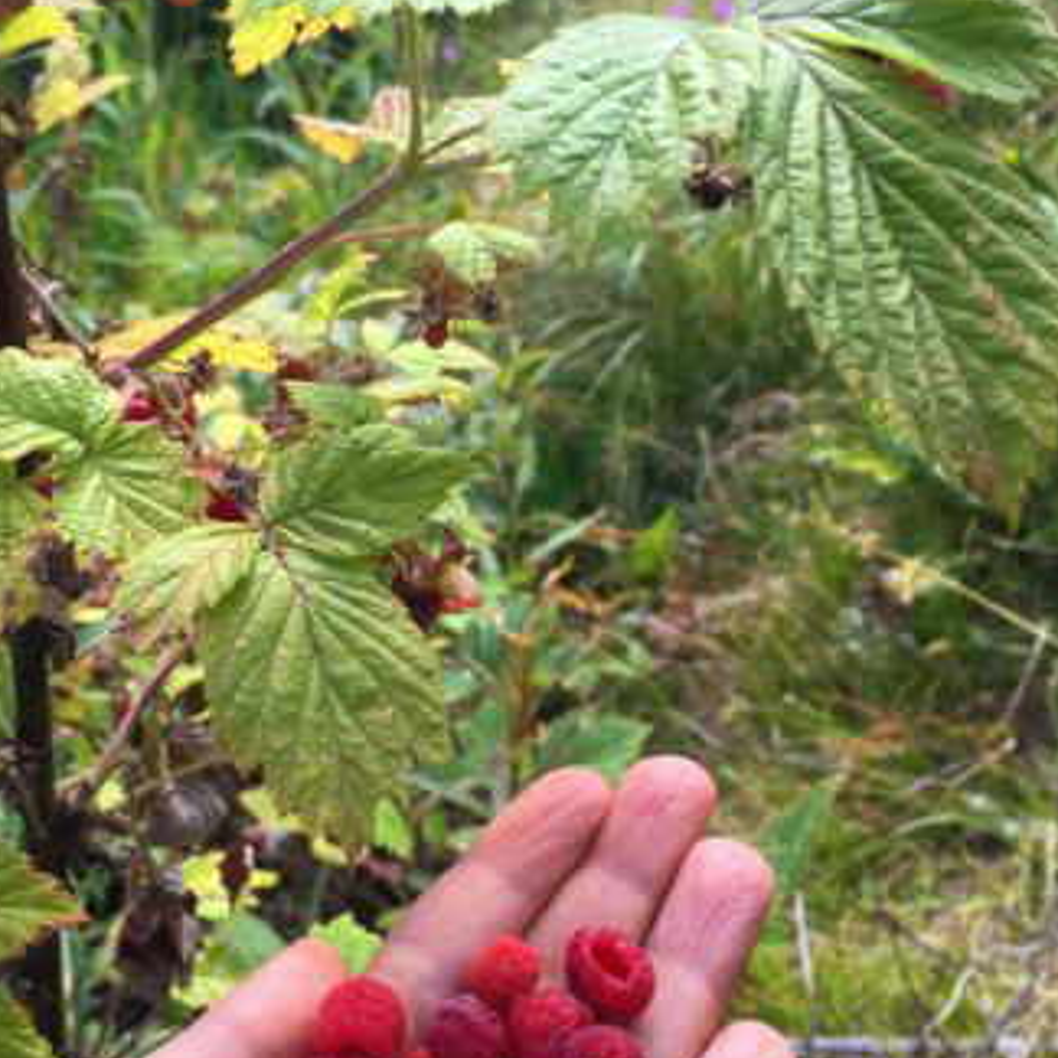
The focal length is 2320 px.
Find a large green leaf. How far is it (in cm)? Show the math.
Location: (915, 262)
Endpoints: (775, 40), (1040, 462)
Size in pixels = √((1040 − 775)² + (462 − 40)²) = 498 px
Actual size ≈ 6.7 cm
Depth = focal length × actual size / size in pixels = 2320 × 6.7 / 498 = 31.2 cm
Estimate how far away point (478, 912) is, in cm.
46.9
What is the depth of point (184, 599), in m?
0.319
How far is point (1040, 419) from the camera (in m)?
0.311
